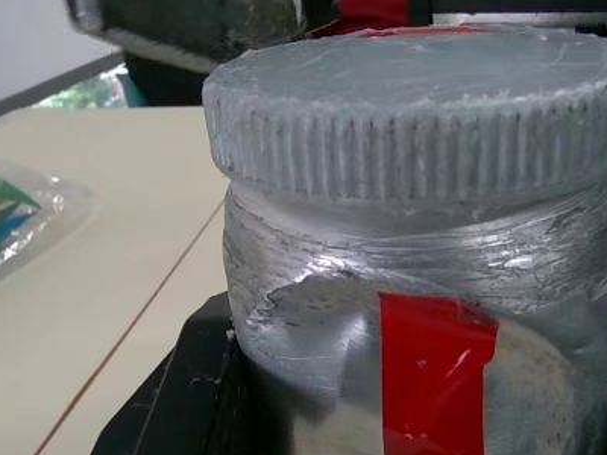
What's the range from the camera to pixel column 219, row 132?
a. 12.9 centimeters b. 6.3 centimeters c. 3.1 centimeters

b

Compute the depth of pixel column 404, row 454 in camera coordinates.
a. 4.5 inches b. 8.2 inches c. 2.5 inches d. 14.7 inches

c

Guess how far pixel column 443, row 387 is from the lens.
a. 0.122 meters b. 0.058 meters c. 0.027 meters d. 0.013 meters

b

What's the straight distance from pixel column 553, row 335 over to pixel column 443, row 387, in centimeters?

1.2 centimeters

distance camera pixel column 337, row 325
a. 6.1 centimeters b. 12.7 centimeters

a

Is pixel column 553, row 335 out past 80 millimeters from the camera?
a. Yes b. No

b

